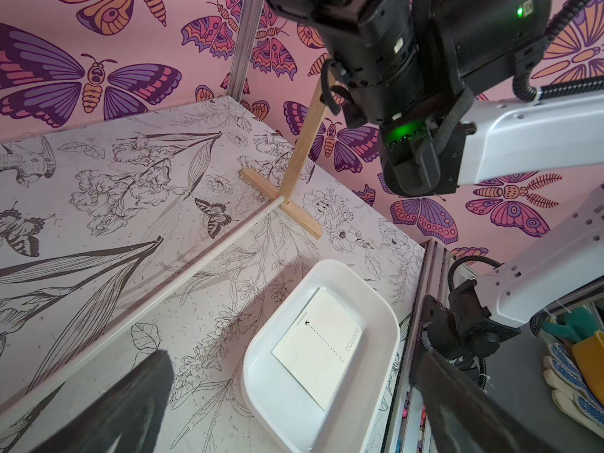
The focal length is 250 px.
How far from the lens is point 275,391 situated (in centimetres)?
33.7

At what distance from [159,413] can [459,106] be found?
24.3 centimetres

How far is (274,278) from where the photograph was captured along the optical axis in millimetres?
444

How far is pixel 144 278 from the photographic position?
0.36 m

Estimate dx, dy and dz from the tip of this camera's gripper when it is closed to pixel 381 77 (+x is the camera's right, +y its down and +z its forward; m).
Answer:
(0.056, -0.146, 0.079)

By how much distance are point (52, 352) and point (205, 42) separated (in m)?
0.67

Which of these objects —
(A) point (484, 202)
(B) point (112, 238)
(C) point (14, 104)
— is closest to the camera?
(B) point (112, 238)

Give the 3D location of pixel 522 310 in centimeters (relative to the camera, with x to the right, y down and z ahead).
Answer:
(29.3, 10.5, 34.6)

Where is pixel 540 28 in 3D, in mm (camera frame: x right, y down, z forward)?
(150, -117, 161)

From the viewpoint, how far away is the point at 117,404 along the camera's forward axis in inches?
2.71

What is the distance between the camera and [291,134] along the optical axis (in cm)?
79.8

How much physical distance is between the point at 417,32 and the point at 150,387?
0.24 metres

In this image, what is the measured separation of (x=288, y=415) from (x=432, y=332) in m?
0.29

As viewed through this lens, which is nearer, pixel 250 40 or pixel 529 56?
pixel 529 56

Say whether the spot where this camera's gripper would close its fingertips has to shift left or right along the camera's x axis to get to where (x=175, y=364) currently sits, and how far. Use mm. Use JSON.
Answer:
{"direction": "left", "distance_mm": 155}

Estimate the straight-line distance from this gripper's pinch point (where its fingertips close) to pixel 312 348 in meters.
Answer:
0.32

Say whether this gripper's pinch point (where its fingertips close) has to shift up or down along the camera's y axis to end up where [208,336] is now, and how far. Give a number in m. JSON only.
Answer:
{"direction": "down", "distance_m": 0.092}

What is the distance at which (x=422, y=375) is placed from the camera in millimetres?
96

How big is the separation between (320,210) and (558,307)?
0.62 m

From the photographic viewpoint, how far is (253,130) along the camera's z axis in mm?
709

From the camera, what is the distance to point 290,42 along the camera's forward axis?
26.43 inches

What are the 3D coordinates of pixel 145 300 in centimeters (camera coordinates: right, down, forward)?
(-21.1, 9.3, 34.1)

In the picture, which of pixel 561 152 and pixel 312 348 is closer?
pixel 561 152

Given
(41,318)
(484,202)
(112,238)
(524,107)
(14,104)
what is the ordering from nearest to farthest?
(524,107) → (41,318) → (112,238) → (14,104) → (484,202)

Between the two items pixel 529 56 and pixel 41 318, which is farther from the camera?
pixel 41 318

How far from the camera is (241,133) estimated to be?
26.59 inches

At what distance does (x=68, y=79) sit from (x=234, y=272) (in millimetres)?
439
